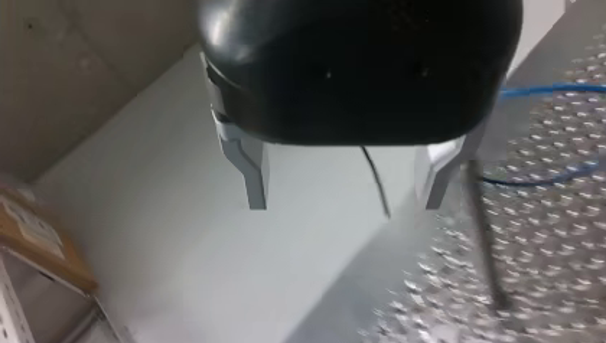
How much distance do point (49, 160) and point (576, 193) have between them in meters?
2.306

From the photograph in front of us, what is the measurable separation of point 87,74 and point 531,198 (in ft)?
7.182

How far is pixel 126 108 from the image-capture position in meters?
2.238

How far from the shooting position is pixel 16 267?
122.6 centimetres

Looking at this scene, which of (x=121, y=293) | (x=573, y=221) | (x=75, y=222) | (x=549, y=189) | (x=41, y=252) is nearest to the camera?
(x=573, y=221)

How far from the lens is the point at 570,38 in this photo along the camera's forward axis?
1.514 feet

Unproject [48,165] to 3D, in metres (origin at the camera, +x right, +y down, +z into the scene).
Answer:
(-1.230, -0.031, 2.148)

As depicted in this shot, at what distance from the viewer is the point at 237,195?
4.898 feet

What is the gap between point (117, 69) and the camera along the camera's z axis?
2195 mm

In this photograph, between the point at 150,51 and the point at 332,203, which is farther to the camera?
the point at 150,51

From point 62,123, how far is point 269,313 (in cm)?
155.5

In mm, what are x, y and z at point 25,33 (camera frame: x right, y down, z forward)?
(-1182, -586, 1902)

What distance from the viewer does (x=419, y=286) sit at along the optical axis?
0.343m

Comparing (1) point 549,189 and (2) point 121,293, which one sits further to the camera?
(2) point 121,293

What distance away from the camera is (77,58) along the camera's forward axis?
6.764ft

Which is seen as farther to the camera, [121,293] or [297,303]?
[121,293]

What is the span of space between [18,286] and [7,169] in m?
1.024

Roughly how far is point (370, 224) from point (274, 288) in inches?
12.44

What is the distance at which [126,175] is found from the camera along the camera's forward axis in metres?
1.847

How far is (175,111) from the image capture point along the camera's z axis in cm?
202.3

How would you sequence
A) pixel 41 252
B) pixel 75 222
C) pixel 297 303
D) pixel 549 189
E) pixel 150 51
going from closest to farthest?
pixel 549 189, pixel 297 303, pixel 41 252, pixel 75 222, pixel 150 51

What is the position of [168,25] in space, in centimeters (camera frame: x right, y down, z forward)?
(-68.3, -74.2, 226.7)

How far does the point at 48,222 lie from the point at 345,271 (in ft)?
5.149
